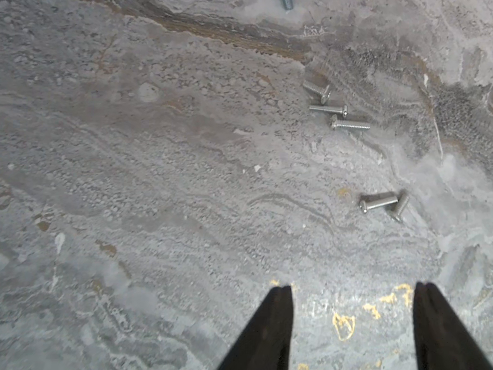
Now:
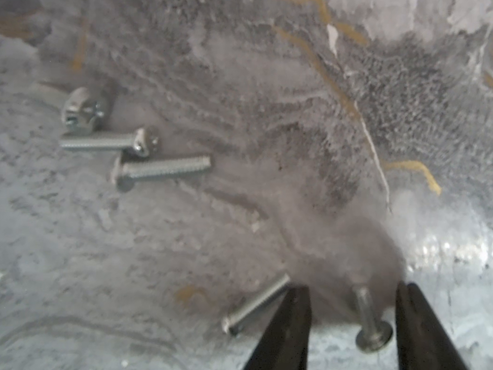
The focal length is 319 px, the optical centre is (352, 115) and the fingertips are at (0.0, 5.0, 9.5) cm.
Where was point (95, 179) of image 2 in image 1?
[314, 126]
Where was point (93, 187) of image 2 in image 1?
[312, 130]
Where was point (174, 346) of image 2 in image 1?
[330, 219]
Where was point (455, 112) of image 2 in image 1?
[475, 120]
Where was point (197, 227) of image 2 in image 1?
[353, 157]
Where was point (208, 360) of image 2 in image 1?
[344, 231]
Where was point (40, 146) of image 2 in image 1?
[294, 108]
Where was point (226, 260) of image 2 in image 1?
[363, 177]
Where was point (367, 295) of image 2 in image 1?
[427, 206]
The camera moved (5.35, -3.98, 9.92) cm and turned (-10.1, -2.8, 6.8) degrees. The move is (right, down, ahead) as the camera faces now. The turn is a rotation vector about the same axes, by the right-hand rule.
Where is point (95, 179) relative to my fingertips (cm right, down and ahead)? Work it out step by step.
In image 1: (314, 126)
Lens distortion: small
Without the rotation = (314, 126) rotated by (10.1, 2.8, -6.8) degrees = (328, 73)
Shift in x = 328 - 95 = 233 px
Pixels from centre = 328 - 352 = -24 px
Depth = (focal length · move right - pixels from centre · move ahead) / shift = (319 · 5.35 - (-24) · 9.92) / 233 = (1706.65 - (-238.08)) / 233 = 1944.73 / 233 = 8.3 cm
Right of the camera = (x - centre x) · depth / focal length = (95 - 352) · 8.3 / 319 = -6.7 cm
Down from the camera = (y - centre y) · depth / focal length = (179 - 115) · 8.3 / 319 = 1.7 cm
Offset = (right, down, depth) - fingertips = (-6.7, 1.7, 8.3) - (0.0, 5.0, 9.5) = (-6.7, -3.3, -1.2) cm
Would closing now pinch that exact spot? no
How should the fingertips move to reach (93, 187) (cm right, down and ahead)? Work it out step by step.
In image 1: (312, 130)
Lens distortion: small
Without the rotation = (312, 130) rotated by (10.1, 2.8, -6.8) degrees = (326, 77)
Shift in x = 326 - 93 = 233 px
Pixels from centre = 326 - 352 = -26 px
Depth = (focal length · move right - pixels from centre · move ahead) / shift = (319 · 5.35 - (-26) · 9.92) / 233 = (1706.65 - (-257.92)) / 233 = 1964.57 / 233 = 8.4 cm
Right of the camera = (x - centre x) · depth / focal length = (93 - 352) · 8.4 / 319 = -6.8 cm
Down from the camera = (y - centre y) · depth / focal length = (187 - 115) · 8.4 / 319 = 1.9 cm
Offset = (right, down, depth) - fingertips = (-6.8, 1.9, 8.4) - (0.0, 5.0, 9.5) = (-6.8, -3.1, -1.1) cm
Would closing now pinch that exact spot? no
